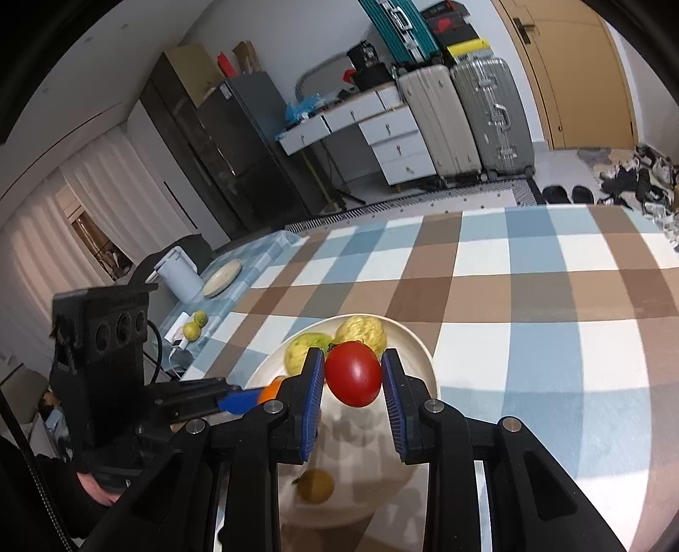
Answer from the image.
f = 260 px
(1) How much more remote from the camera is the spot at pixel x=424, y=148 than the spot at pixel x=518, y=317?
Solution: Approx. 147.0 centimeters.
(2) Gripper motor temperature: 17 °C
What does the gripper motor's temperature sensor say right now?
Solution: It reads 17 °C.
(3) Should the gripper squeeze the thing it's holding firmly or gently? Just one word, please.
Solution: Gently
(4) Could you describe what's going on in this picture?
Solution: A black gripper with blue pads holds a shiny red, round item above a pale plate on a table with a checked cloth. Other round produce sits on the plate. Behind the table are a white desk, a dark fridge-like cabinet, stacked suitcases and shoes near a door.
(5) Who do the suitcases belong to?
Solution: The photo can't tell me that.
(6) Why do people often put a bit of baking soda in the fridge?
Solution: It helps absorb unpleasant smells.
